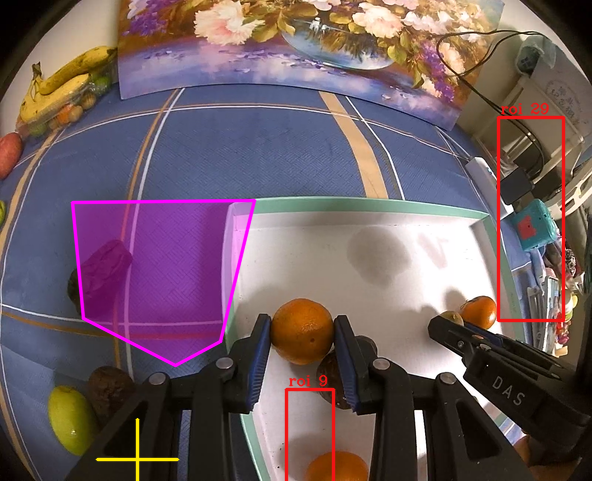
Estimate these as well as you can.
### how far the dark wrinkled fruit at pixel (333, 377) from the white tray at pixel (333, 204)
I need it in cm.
About 10.8 cm apart.

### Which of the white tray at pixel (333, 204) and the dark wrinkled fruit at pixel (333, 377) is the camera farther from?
My answer is the white tray.

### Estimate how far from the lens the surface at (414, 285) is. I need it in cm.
Close to 16.9 cm.

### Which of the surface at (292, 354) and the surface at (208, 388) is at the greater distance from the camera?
The surface at (292, 354) sits farther back.

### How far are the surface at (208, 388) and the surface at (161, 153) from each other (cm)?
roughly 19.2 cm

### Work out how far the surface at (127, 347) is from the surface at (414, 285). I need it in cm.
Somewhere around 21.6 cm.

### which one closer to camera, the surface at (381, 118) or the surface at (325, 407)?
The surface at (325, 407) is closest.

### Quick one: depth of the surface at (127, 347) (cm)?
Maybe 10.6 cm.

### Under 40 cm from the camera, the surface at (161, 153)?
yes

